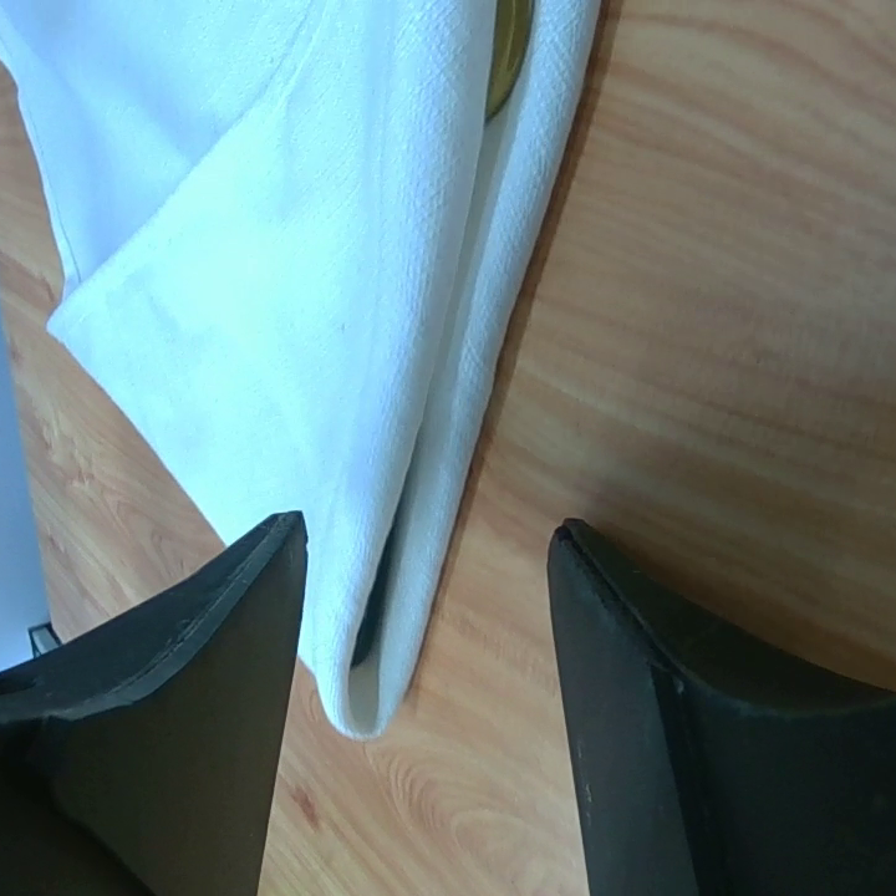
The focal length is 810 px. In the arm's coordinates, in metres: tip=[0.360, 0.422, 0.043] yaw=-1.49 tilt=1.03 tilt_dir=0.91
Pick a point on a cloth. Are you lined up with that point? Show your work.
Cloth: pixel (295, 207)
Spot straight below the gripper: (514, 510)
Error right in the picture ≈ -0.068 m
Error up in the picture ≈ 0.061 m
Picture right, in the arm's axes = (cos(yaw), sin(yaw)) = (cos(-1.49), sin(-1.49)) = (0.081, -0.997)
Picture up, in the arm's axes = (-sin(yaw), cos(yaw)) = (0.997, 0.081)
Move = error right * picture right + error up * picture up = -0.068 * (0.081, -0.997) + 0.061 * (0.997, 0.081) = (0.055, 0.073) m
New position = tip + move = (0.360, 0.422) + (0.055, 0.073) = (0.415, 0.495) m
Length of the move = sqrt(0.055^2 + 0.073^2) = 0.091 m
Lined up (within 0.02 m)? 0.091 >= 0.02, so no
